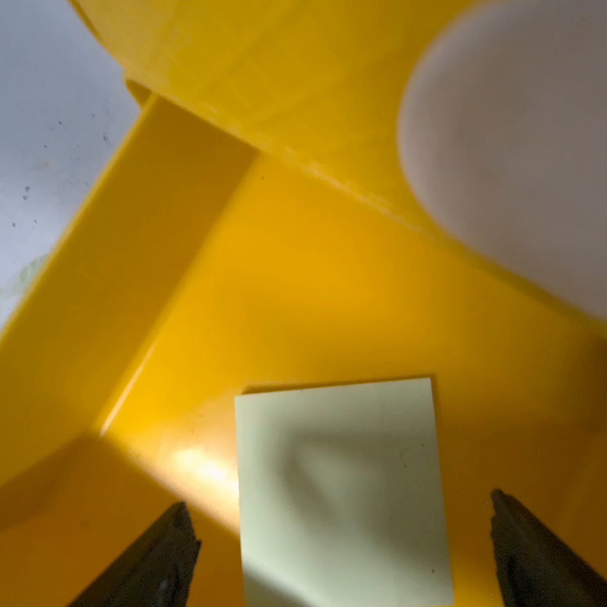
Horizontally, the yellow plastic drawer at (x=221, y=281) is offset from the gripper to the left.
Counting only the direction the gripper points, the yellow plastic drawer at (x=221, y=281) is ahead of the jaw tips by 7.0 centimetres.
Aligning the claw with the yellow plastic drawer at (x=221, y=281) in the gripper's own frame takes 4.7 centimetres left and 3.6 centimetres up.
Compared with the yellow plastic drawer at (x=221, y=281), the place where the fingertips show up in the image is lower.
